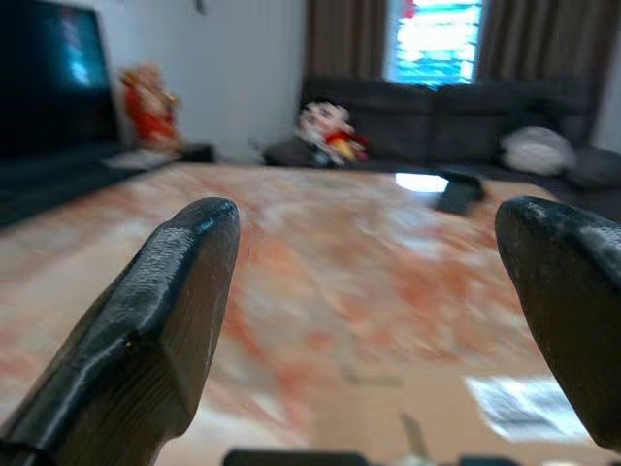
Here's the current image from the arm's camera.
the spot at pixel (37, 290) distance from lens ... 44.7 cm
the spot at pixel (451, 311) depth (from camera) ... 39.5 cm
distance camera to the spot at pixel (226, 248) ... 9.0 cm
the spot at pixel (297, 272) z-depth ... 47.3 cm
nearer item, the spot at pixel (405, 334) vs the spot at pixel (57, 269) ... the spot at pixel (405, 334)
the spot at pixel (553, 338) distance from viewpoint ... 7.9 cm
